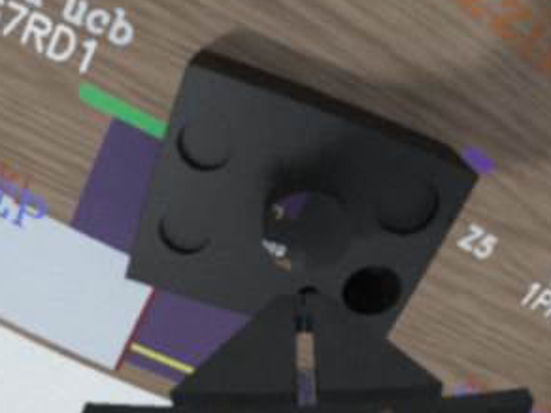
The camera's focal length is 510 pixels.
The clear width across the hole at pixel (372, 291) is 2.7 cm.
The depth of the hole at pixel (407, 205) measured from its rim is 0.5 cm.
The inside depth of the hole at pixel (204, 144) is 0.5 cm.
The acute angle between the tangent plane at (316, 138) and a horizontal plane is 0°.
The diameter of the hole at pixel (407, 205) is 2.7 cm.
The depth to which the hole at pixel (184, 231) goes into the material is 0.4 cm.
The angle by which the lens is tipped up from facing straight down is 25°.
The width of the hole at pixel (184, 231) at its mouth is 2.1 cm.
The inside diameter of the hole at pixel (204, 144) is 2.1 cm.
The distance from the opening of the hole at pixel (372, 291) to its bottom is 3.0 cm.
